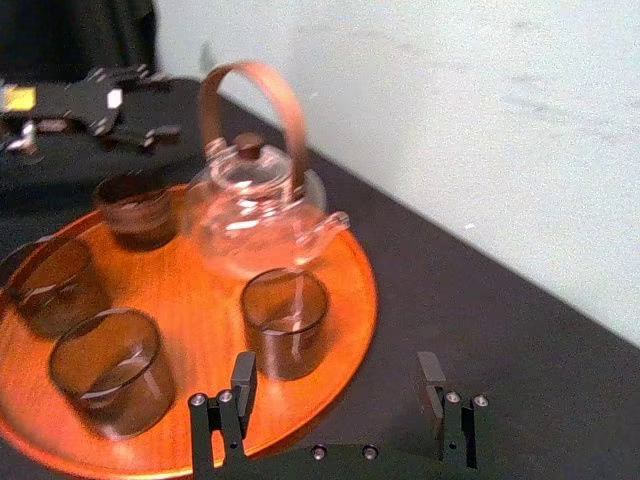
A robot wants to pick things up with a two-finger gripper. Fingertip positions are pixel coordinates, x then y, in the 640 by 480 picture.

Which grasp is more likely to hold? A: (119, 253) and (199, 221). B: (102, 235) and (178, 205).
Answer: B

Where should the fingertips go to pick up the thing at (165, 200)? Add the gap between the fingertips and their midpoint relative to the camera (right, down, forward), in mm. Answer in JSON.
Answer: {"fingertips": [[91, 223], [181, 205]], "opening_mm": 90, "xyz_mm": [-194, -34, 413]}

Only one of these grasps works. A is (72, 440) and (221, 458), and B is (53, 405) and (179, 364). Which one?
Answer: B

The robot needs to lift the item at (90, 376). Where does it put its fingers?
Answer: [[43, 408], [180, 340]]

